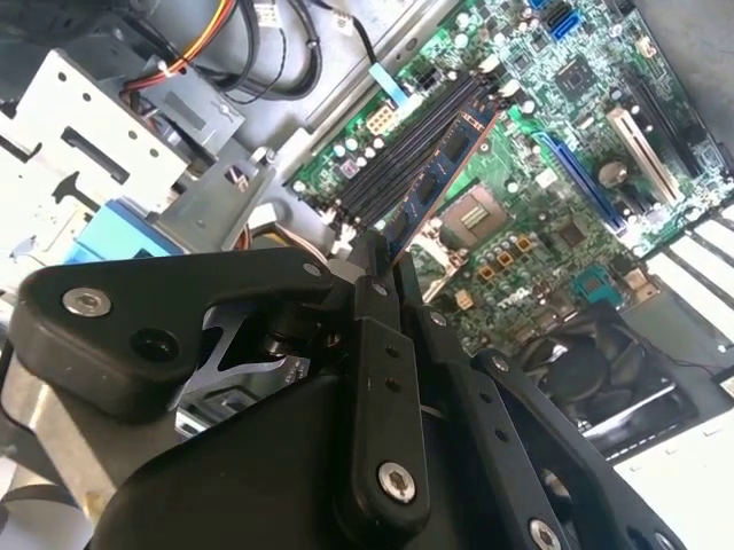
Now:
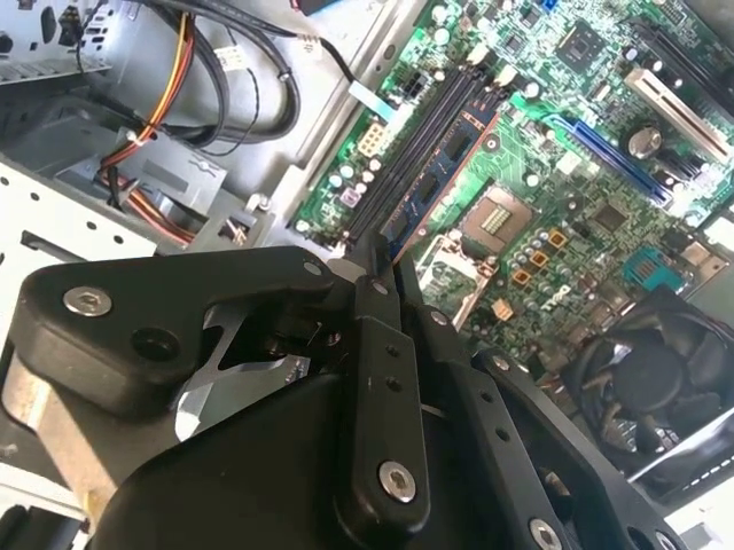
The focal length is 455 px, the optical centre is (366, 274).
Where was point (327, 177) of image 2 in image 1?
[332, 145]
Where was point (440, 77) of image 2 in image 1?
[453, 76]
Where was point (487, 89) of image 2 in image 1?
[491, 97]
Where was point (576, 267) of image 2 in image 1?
[534, 273]
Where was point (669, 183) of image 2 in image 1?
[625, 214]
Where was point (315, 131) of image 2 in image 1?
[329, 101]
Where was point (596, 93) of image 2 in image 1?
[581, 122]
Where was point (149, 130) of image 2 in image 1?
[181, 63]
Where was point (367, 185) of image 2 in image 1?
[367, 160]
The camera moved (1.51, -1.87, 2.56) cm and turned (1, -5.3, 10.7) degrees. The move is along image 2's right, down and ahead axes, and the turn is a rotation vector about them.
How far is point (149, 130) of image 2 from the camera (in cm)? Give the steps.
Match in image 1: (181, 63)
Lens distortion: small
Corrected for the turn = (181, 63) rotated by (-1, 5.3, -10.7) degrees = (196, 112)
Shift in x = 196 - 149 = 47 px
Pixels from centre = 196 - 366 = -170 px
Depth = (focal length * move right - pixels from centre * move ahead) / shift = (455 * 1.51 - (-170) * 2.56) / 47 = (687.05 - (-435.2)) / 47 = 1122.25 / 47 = 23.9 cm
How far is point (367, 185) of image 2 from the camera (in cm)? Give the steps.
Match in image 1: (367, 160)
Lens distortion: small
Corrected for the turn = (367, 160) rotated by (-1, 5.3, -10.7) degrees = (388, 166)
Shift in x = 388 - 367 = 21 px
Pixels from centre = 388 - 366 = 22 px
Depth = (focal length * move right - pixels from centre * move ahead) / shift = (455 * 1.51 - 22 * 2.56) / 21 = (687.05 - 56.32) / 21 = 630.73 / 21 = 30.0 cm
